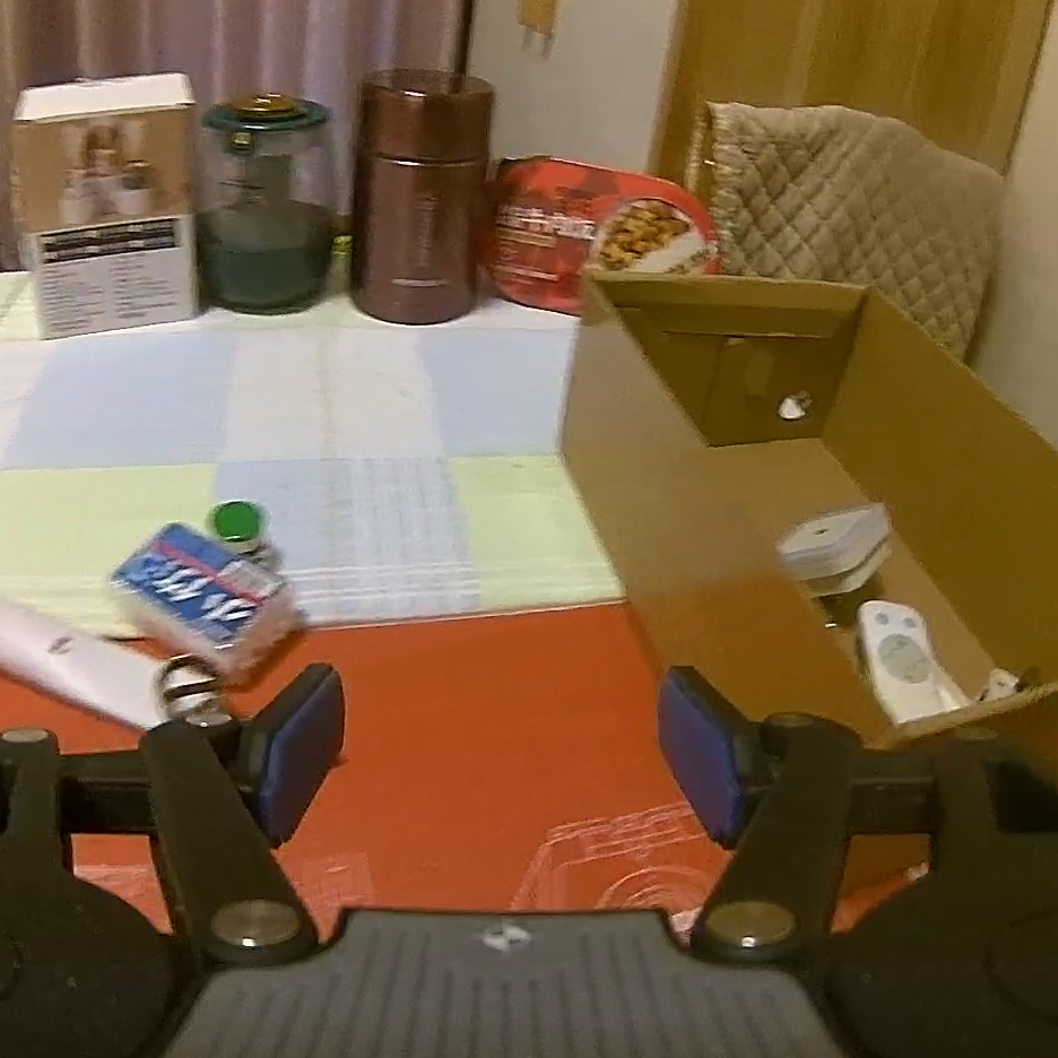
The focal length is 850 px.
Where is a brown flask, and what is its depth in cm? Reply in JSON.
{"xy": [422, 196], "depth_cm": 62.4}
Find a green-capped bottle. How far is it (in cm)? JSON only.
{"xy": [239, 523], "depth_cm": 42.3}
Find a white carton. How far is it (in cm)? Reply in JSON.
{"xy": [104, 208], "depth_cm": 55.9}
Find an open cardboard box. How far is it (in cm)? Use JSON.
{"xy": [1025, 484], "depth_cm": 40.8}
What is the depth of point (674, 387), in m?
0.545
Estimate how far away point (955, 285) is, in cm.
87.1
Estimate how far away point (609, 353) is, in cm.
45.0
